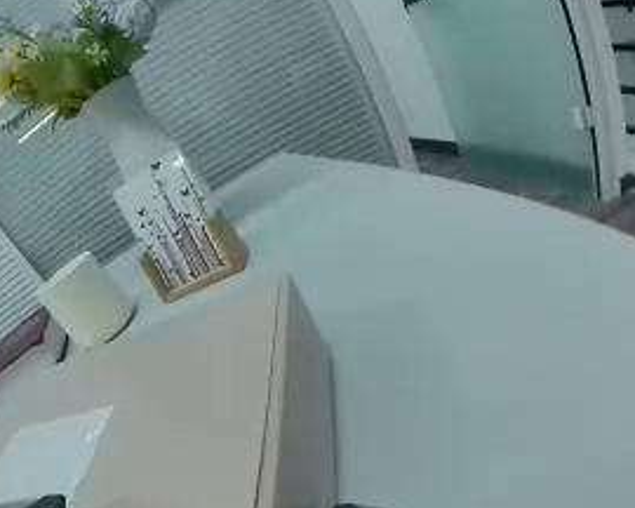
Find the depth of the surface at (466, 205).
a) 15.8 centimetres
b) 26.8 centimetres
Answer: b
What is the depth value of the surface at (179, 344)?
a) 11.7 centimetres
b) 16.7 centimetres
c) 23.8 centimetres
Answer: a
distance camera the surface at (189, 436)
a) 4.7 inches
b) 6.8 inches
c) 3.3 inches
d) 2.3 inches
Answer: c
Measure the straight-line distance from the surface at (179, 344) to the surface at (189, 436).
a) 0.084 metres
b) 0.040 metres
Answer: b
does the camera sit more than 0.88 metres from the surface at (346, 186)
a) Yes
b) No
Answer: b
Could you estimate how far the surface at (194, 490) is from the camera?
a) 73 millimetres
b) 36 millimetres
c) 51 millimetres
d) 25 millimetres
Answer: a
